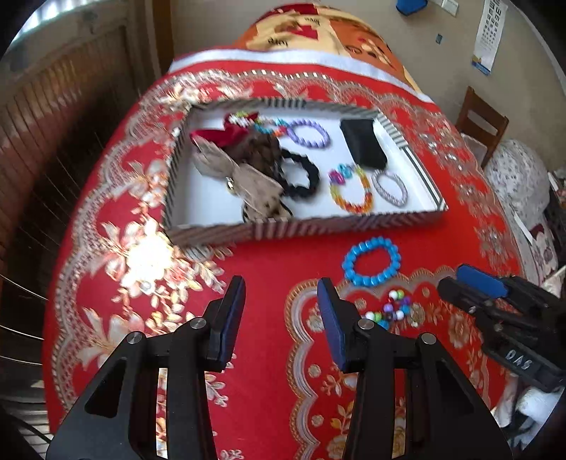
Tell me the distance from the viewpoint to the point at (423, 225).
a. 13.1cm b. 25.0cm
b.

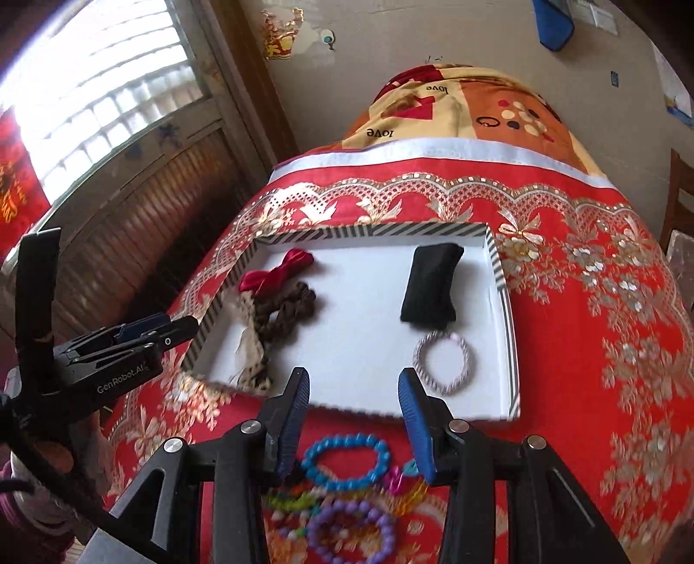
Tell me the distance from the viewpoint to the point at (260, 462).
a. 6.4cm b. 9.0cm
a.

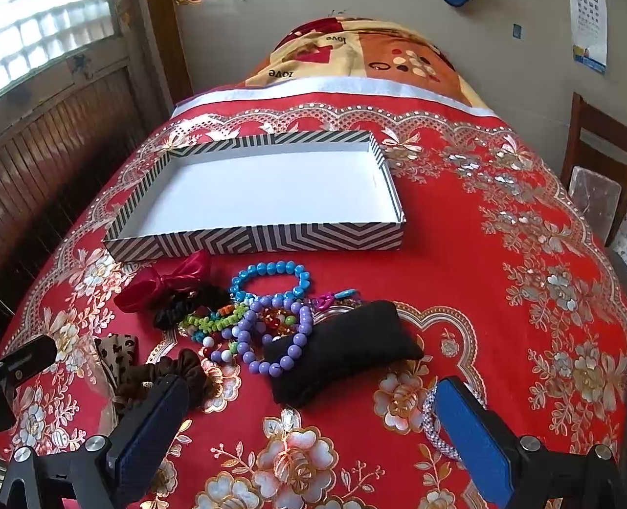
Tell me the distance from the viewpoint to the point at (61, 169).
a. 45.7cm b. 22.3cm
a.

